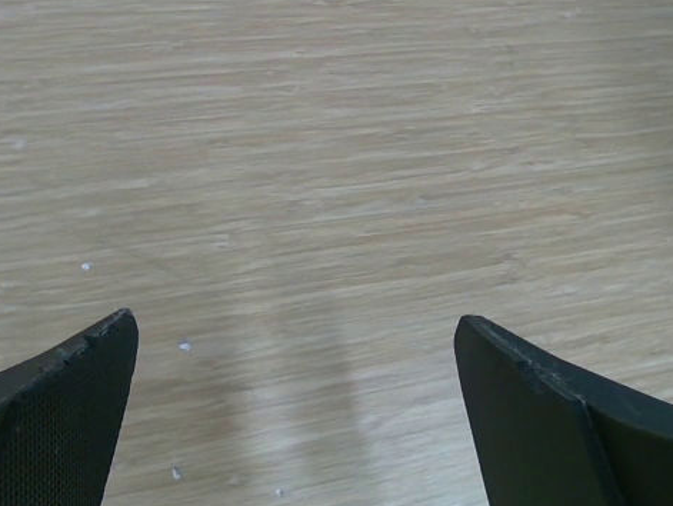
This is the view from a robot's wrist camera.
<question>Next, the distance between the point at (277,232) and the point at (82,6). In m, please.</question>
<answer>Best guess: 0.166 metres.</answer>
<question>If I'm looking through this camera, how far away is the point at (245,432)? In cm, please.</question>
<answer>Looks like 24.8 centimetres.</answer>
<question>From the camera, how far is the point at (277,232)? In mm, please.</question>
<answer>Its depth is about 281 millimetres.</answer>
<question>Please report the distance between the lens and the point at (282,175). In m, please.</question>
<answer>The camera is 0.291 metres from the point at (282,175).</answer>
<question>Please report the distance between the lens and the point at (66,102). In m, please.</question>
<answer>Its depth is about 0.280 metres.</answer>
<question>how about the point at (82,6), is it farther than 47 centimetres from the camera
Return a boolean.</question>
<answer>false</answer>
